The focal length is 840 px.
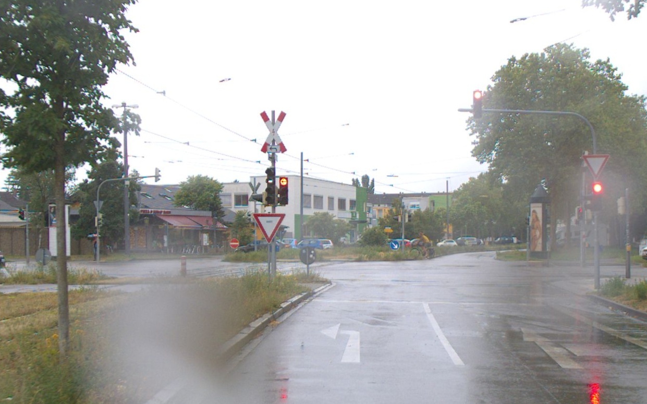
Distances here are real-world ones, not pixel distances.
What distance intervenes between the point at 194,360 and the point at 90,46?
366 centimetres

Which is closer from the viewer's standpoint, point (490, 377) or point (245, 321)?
point (490, 377)

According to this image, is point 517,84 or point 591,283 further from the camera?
point 517,84

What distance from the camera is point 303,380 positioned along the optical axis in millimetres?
20845

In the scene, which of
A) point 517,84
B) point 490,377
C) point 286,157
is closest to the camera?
point 490,377

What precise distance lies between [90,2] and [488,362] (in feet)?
20.7

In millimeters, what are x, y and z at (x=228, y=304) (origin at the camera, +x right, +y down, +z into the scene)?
(-1844, 1900, 16264)

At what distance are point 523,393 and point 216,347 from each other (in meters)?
4.18

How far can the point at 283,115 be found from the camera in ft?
86.0

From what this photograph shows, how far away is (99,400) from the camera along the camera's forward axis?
23.5 ft

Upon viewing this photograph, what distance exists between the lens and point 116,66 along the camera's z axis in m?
8.43

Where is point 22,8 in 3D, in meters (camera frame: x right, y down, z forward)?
(-2.83, -1.73, 8.03)

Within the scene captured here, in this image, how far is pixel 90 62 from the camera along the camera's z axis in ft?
26.1

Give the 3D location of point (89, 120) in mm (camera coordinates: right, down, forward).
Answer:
(-2442, -808, 8849)

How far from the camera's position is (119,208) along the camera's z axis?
68.6 meters

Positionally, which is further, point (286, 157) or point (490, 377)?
point (286, 157)

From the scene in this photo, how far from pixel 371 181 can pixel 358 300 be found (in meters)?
2.86

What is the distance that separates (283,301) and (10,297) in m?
7.51

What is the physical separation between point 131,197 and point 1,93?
6399 centimetres

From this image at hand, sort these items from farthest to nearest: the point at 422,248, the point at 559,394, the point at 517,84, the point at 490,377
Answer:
the point at 517,84
the point at 422,248
the point at 490,377
the point at 559,394

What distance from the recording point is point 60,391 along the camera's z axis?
610 cm

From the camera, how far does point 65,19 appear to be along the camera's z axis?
7621mm

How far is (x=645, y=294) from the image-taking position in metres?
19.7
